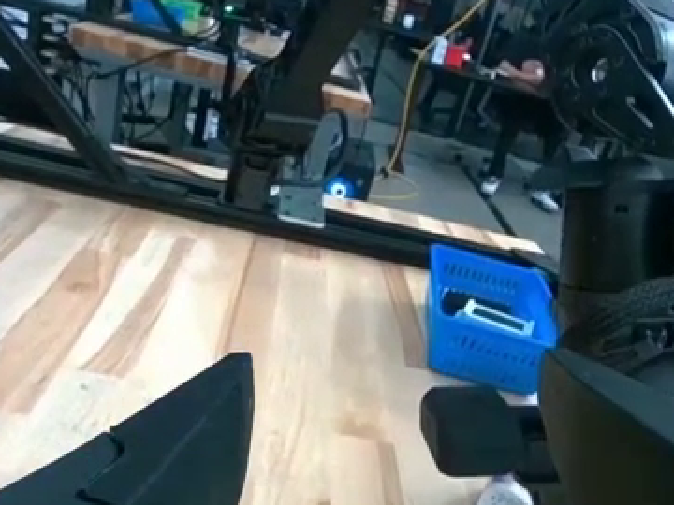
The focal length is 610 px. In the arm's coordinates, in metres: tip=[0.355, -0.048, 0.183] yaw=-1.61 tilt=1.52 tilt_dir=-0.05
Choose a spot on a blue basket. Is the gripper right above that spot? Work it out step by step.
Blue basket: pixel (480, 354)
Going straight down, the gripper lands: below the picture
Gap right in the picture ≈ 0.126 m
Gap up in the picture ≈ 0.329 m
Picture right, in the arm's axes = (cos(yaw), sin(yaw)) = (cos(-1.61), sin(-1.61)) = (-0.039, -0.999)
Picture up, in the arm's axes = (-sin(yaw), cos(yaw)) = (0.999, -0.039)
Move = gap right × picture right + gap up × picture up = 0.126 × (-0.039, -0.999) + 0.329 × (0.999, -0.039) = (0.324, -0.139) m
New position = tip + move = (0.355, -0.048) + (0.324, -0.139) = (0.679, -0.187) m
Length of the move = √(0.324² + (-0.139)²) = 0.353 m
Lined up (within 0.02 m)? 0.353 ≥ 0.02, so no
